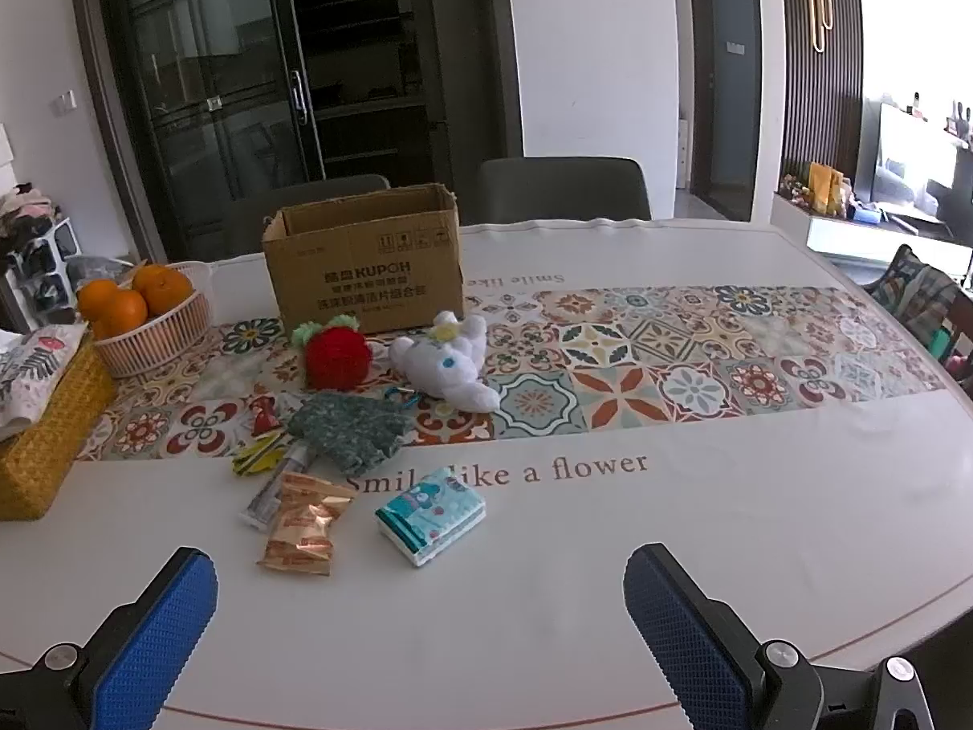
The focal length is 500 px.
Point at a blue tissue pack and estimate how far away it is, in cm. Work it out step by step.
Pixel: (435, 511)
Edge pixels: (393, 543), (467, 487)
Apparent size = √((467 - 393)² + (543 - 487)²) = 93 px
Actual size ≈ 7.3 cm
Distance = focal length × actual size / apparent size = 500 × 7.3 / 93 = 39.2 cm
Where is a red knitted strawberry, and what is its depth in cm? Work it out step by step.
Pixel: (337, 356)
Edge pixels: (304, 364), (367, 343)
Apparent size = √((367 - 304)² + (364 - 343)²) = 66 px
Actual size ≈ 7.2 cm
Distance = focal length × actual size / apparent size = 500 × 7.2 / 66 = 54.5 cm
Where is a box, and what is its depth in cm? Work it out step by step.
Pixel: (377, 258)
Edge pixels: (271, 277), (458, 250)
Apparent size = √((458 - 271)² + (277 - 250)²) = 189 px
Actual size ≈ 22.7 cm
Distance = focal length × actual size / apparent size = 500 × 22.7 / 189 = 60.1 cm
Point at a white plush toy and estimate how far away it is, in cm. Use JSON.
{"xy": [444, 366], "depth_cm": 48.7}
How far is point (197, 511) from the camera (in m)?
0.436
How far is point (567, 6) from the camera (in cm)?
117.6
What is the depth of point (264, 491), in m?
0.427
